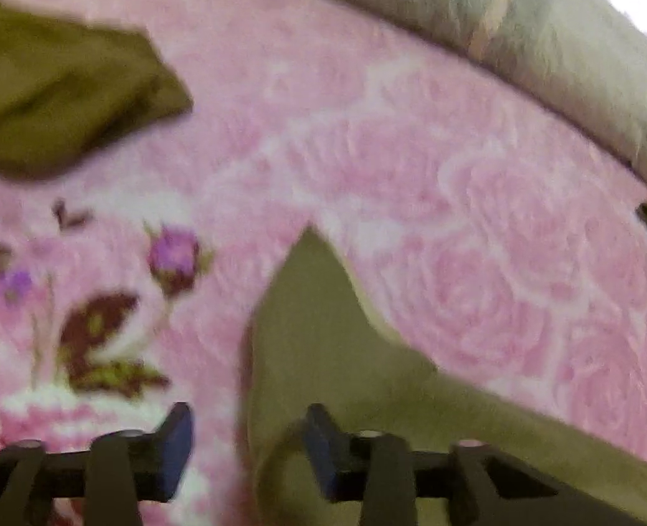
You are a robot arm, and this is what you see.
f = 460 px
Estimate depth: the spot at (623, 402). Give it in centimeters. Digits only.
26.9
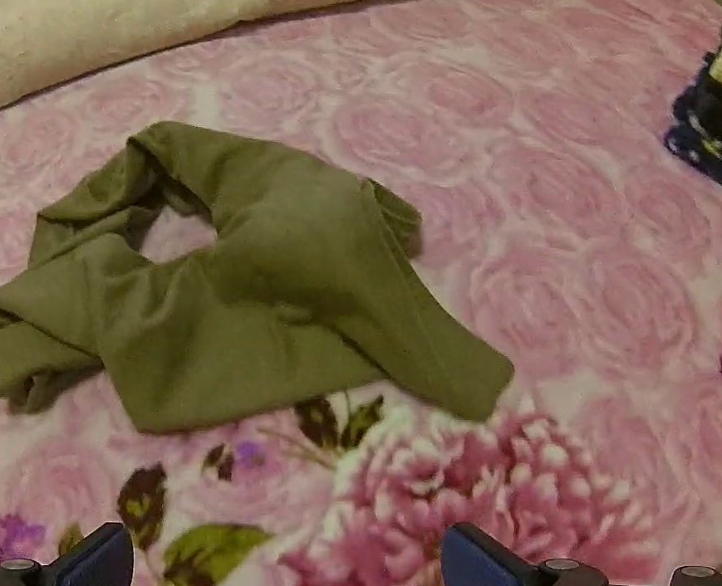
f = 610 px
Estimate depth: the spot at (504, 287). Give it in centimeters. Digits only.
51.5
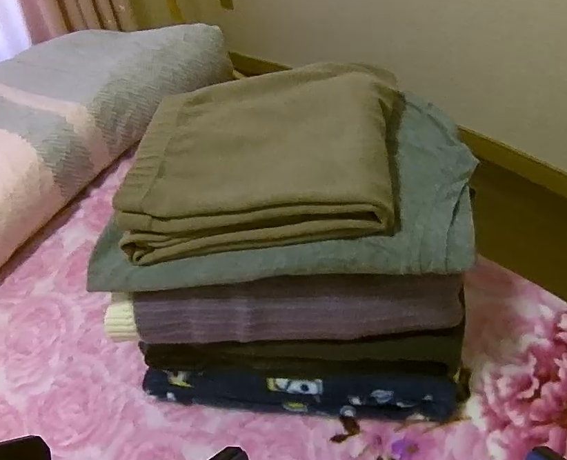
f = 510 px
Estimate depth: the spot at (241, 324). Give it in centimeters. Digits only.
42.3
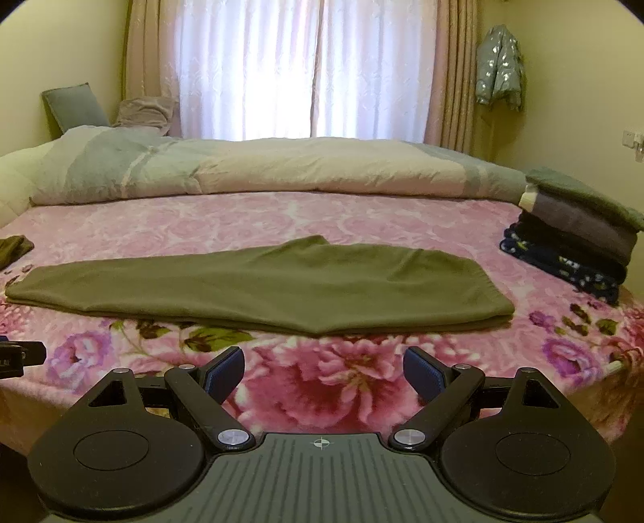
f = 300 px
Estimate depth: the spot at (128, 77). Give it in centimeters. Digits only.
139.5
